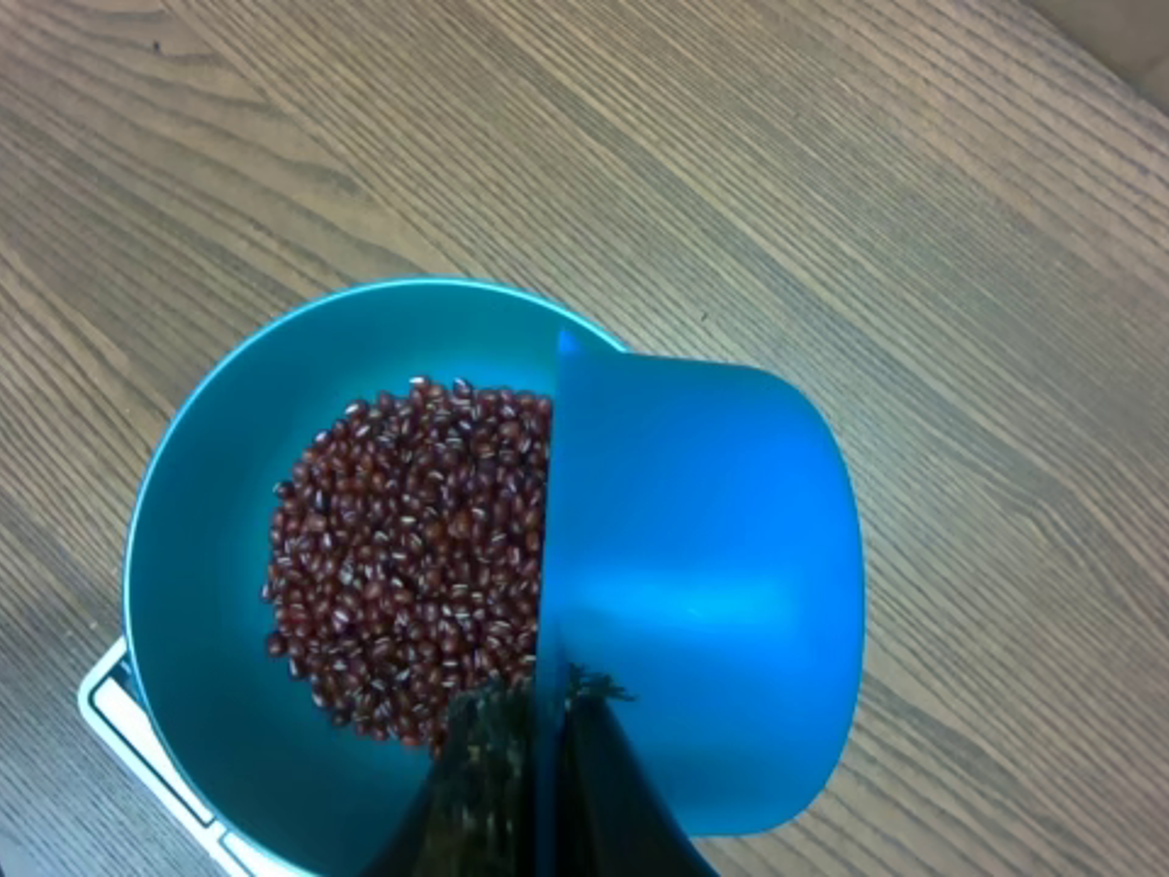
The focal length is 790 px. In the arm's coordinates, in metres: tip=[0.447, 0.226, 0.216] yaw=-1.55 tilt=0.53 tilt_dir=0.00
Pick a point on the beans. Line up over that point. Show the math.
Beans: pixel (407, 561)
Spot straight below the gripper: (553, 578)
Gap right in the image ≈ -0.048 m
Gap up in the image ≈ 0.010 m
Image right, in the arm's axes = (cos(yaw), sin(yaw)) = (cos(-1.55), sin(-1.55)) = (0.021, -1.000)
Image up, in the arm's axes = (-sin(yaw), cos(yaw)) = (1.000, 0.021)
Move = gap right × image right + gap up × image up = -0.048 × (0.021, -1.000) + 0.010 × (1.000, 0.021) = (0.009, 0.048) m
Goal = tip + move = (0.447, 0.226) + (0.009, 0.048) = (0.456, 0.274) m
Length of the move = √(0.009² + 0.048²) = 0.049 m
Lined up to begin with (within 0.02 m)? 0.049 ≥ 0.02, so no
